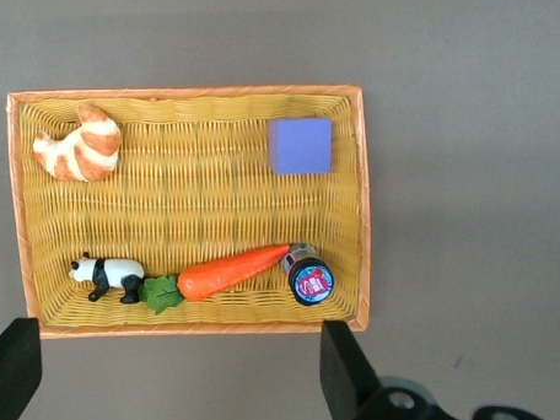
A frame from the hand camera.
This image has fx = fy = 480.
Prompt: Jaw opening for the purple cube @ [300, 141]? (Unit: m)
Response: Approx. 0.070 metres

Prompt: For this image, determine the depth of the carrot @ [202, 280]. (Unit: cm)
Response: Approx. 57.0 centimetres

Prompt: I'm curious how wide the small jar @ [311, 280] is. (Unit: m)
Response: Approx. 0.044 metres

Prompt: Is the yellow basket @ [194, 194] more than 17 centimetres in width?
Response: Yes

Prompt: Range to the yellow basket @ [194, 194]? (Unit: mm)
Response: Approx. 595 millimetres

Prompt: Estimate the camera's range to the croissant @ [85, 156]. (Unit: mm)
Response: Approx. 538 millimetres

